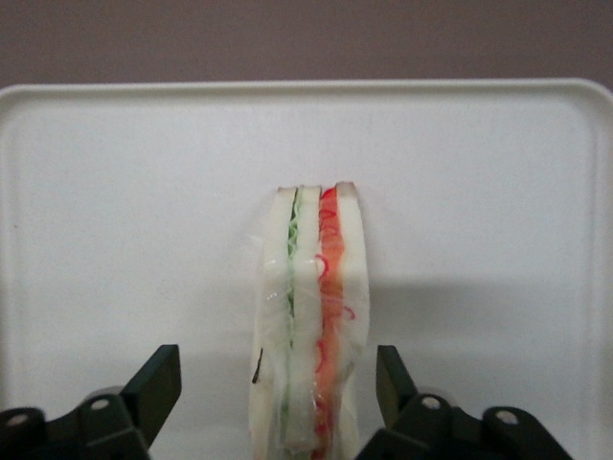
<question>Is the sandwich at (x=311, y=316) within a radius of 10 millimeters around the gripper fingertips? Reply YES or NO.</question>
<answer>NO</answer>
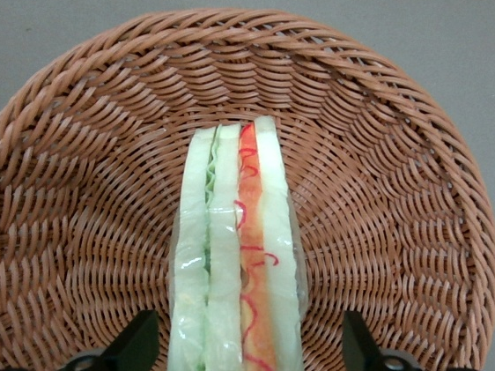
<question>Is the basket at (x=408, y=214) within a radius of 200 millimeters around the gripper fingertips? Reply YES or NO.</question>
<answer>YES</answer>
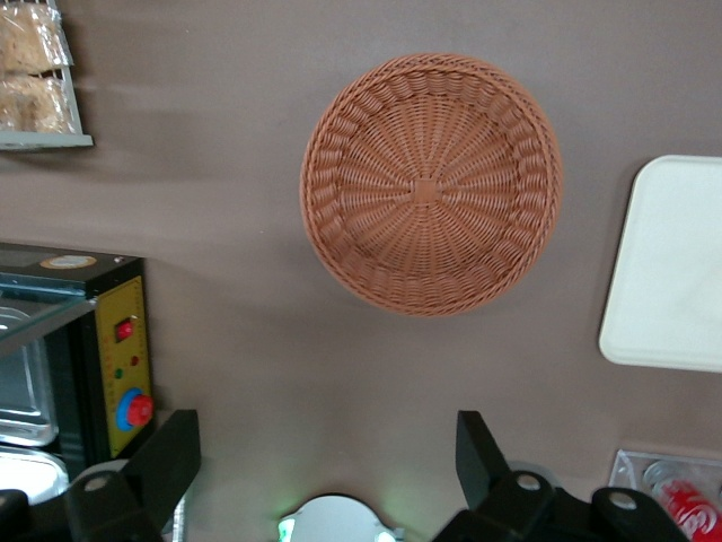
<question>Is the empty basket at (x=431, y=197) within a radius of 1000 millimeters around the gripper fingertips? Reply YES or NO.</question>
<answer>YES</answer>
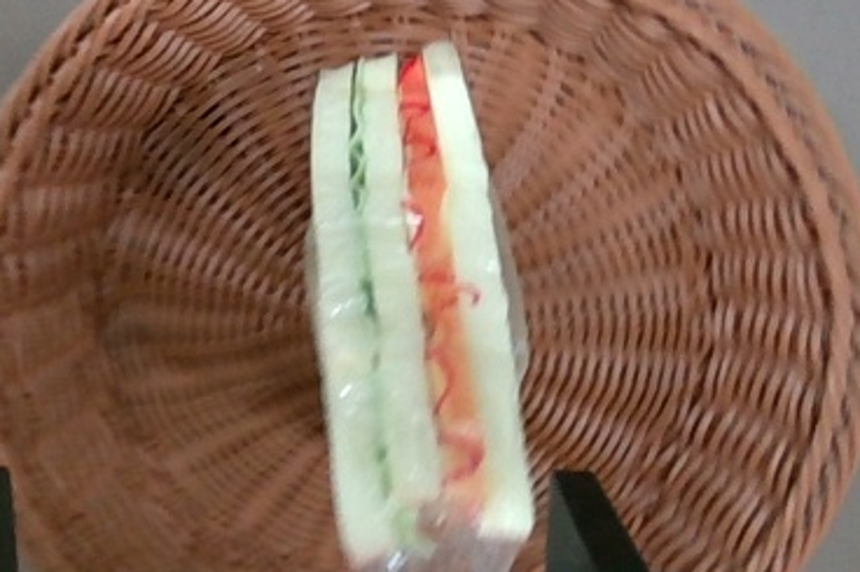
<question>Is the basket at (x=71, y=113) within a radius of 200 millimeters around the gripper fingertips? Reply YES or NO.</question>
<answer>YES</answer>
